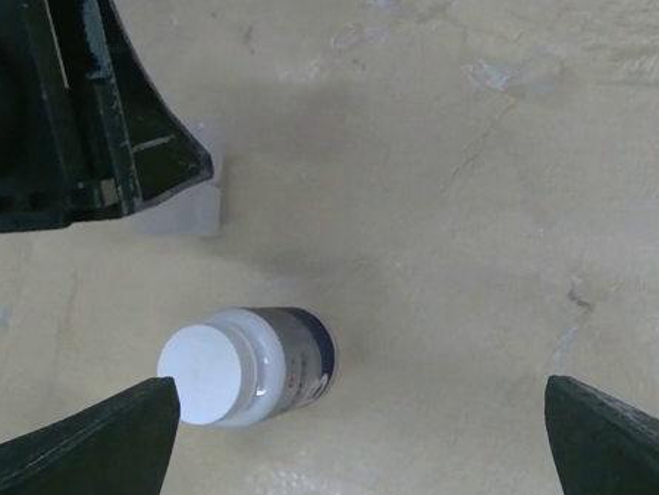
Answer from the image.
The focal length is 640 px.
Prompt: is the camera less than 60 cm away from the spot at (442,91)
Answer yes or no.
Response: yes

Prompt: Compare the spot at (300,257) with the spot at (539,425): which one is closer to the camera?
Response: The spot at (539,425) is closer.

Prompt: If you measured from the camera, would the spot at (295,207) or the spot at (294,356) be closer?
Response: The closer one is the spot at (294,356).

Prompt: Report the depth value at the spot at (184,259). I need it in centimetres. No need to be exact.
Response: The camera is 37 cm from the spot at (184,259).

